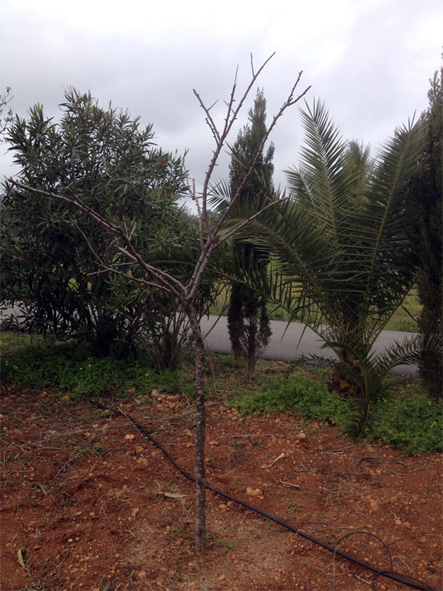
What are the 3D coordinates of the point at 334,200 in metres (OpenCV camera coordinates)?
(1.16, -0.98, 5.02)

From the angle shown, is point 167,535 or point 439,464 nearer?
point 167,535

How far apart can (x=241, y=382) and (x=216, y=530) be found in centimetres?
291

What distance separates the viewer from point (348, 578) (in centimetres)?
244

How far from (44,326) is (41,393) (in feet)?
3.29

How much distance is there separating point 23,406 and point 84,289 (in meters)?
1.47

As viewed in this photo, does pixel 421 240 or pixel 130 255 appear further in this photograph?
pixel 421 240

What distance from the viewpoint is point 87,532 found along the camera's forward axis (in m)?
2.77

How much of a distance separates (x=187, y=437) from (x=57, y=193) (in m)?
3.09

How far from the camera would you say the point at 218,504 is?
315cm

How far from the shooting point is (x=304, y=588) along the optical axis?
234 centimetres

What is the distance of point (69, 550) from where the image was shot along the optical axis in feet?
8.64

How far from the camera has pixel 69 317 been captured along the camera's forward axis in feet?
19.1

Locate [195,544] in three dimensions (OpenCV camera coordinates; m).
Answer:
(-0.14, 1.37, 2.67)

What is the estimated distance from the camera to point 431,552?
262cm

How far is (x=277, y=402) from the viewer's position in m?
4.72

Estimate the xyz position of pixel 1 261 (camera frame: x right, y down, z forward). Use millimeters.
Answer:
(-2502, -383, 5535)

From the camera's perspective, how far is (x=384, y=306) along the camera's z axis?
15.5ft

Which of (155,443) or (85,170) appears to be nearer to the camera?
(155,443)

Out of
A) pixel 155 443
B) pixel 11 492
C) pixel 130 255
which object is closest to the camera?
pixel 130 255

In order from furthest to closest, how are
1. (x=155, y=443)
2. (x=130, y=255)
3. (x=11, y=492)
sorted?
(x=155, y=443) → (x=11, y=492) → (x=130, y=255)

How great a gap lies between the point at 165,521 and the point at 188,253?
2513 millimetres

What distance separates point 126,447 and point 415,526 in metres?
2.17
